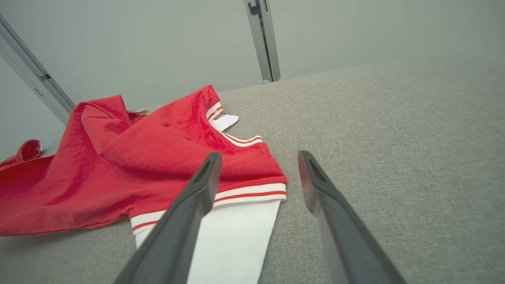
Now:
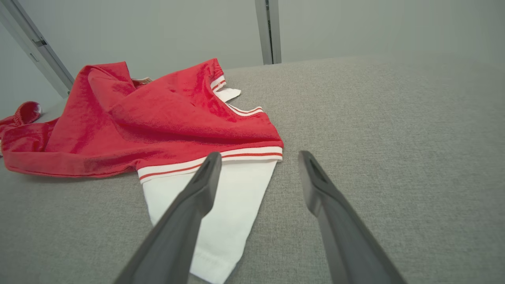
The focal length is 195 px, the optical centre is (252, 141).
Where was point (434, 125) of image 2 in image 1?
[454, 144]
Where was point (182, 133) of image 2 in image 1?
[177, 172]
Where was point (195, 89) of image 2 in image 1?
[190, 120]
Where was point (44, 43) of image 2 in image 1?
[48, 77]
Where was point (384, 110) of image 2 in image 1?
[394, 130]
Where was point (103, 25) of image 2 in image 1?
[103, 55]
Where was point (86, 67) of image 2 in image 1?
[81, 104]
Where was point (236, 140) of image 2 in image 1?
[234, 177]
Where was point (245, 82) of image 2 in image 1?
[243, 105]
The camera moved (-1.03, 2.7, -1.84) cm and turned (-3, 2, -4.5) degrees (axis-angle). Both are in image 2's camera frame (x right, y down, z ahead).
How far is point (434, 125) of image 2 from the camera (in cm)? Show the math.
Match in image 1: (454, 144)
Lens distortion: too large to triangulate
Depth by eye ≈ 21.4 cm
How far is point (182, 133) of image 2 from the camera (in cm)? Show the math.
Match in image 1: (177, 172)
Lens distortion: small
With the camera's turn undone = (177, 172) rotated by (3, -2, 4.5) degrees = (168, 156)
Parallax in y = 156 − 133 = 23 px
Pixels from centre = 156 − 141 = 15 px
Depth = (focal length × move down − pixels from centre × move ahead) / parallax = (195 × 2.7 − 15 × (-1.84)) / 23 = (526.5 − (-27.6)) / 23 = 554.1 / 23 = 24.1 cm
